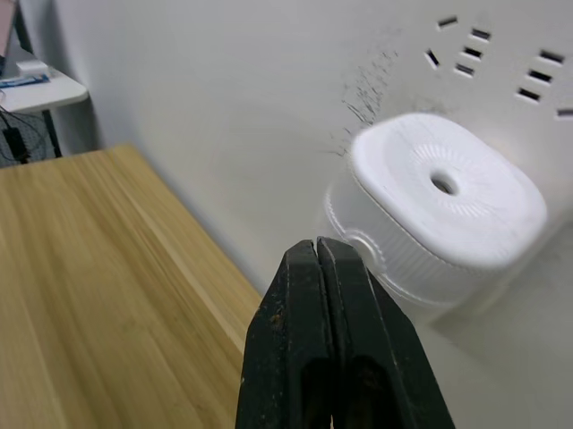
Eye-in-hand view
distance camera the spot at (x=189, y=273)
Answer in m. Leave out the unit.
0.405
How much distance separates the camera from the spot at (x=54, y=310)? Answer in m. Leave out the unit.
0.346
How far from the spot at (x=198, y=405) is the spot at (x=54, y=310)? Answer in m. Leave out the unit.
0.178
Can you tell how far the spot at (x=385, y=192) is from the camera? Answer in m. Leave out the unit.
0.095
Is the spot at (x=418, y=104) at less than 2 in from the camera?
No
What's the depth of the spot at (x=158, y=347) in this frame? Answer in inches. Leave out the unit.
13.1
